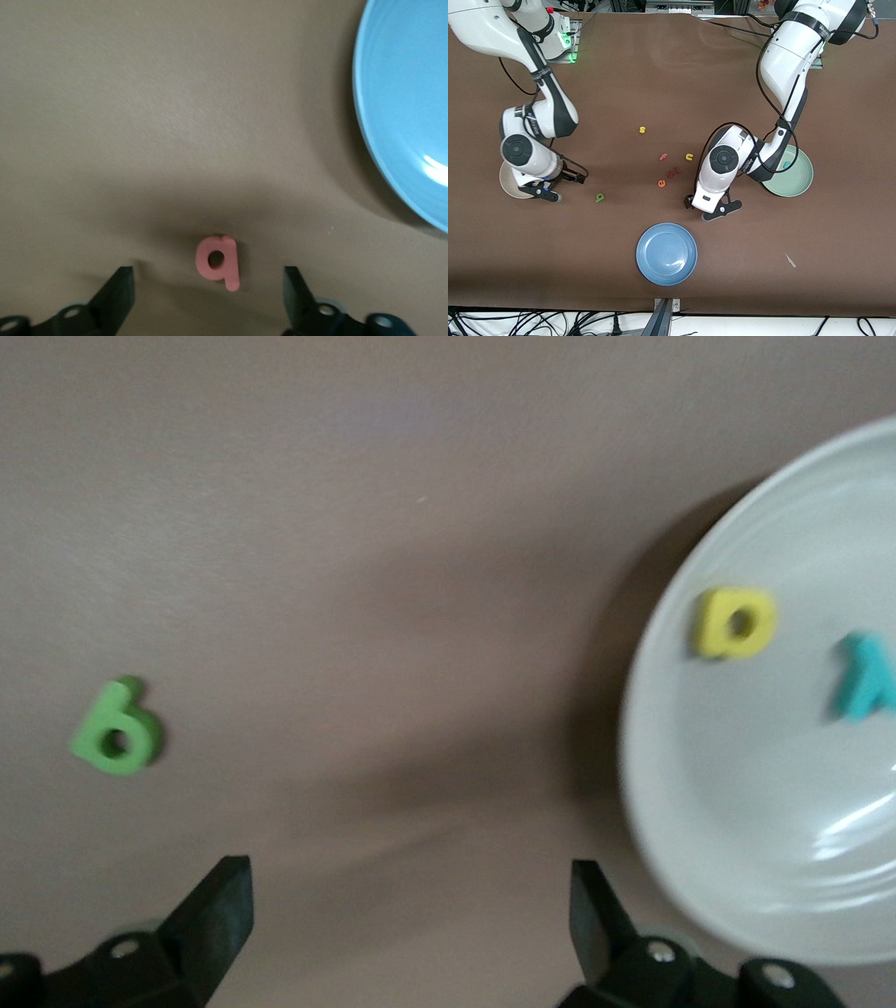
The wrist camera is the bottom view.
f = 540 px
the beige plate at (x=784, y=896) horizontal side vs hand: right
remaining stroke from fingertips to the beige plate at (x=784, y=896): 1.8 in
